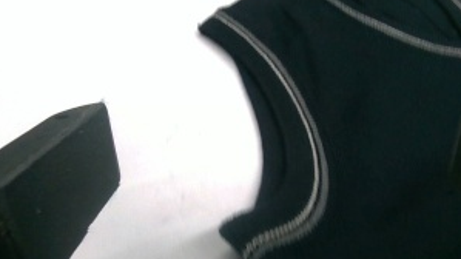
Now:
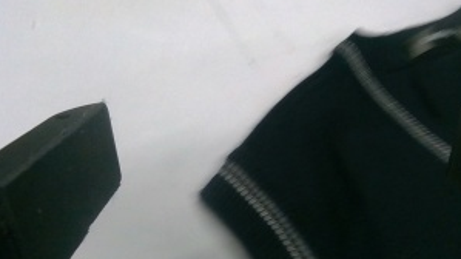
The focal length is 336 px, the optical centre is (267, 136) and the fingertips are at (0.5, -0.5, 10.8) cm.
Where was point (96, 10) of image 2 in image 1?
out of view
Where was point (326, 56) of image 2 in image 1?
out of view
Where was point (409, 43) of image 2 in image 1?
out of view
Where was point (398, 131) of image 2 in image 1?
[345, 16]
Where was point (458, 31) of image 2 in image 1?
out of view
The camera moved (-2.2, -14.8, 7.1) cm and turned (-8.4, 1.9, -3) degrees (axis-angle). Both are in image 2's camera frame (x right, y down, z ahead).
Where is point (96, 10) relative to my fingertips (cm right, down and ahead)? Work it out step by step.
In image 1: out of view, so can't triangulate
Depth by eye ≈ 20.4 cm
Right of the camera = (x - centre x) * depth / focal length = (96 - 267) * 20.4 / 336 = -10.4 cm
Down from the camera = (y - centre y) * depth / focal length = (10 - 136) * 20.4 / 336 = -7.6 cm
From the fingertips = (right, down, depth) - fingertips = (-10.4, -7.6, 20.4) - (0.5, -0.5, 10.8) = (-10.9, -7.1, 9.6) cm
Would the fingertips close on that exact spot? no
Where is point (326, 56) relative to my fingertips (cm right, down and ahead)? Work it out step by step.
In image 1: out of view, so can't triangulate
Depth by eye ≈ 21.8 cm
Right of the camera = (x - centre x) * depth / focal length = (326 - 267) * 21.8 / 336 = 3.8 cm
Down from the camera = (y - centre y) * depth / focal length = (56 - 136) * 21.8 / 336 = -5.2 cm
From the fingertips = (right, down, depth) - fingertips = (3.8, -5.2, 21.8) - (0.5, -0.5, 10.8) = (3.3, -4.7, 11.0) cm
Would the fingertips close on that exact spot? no
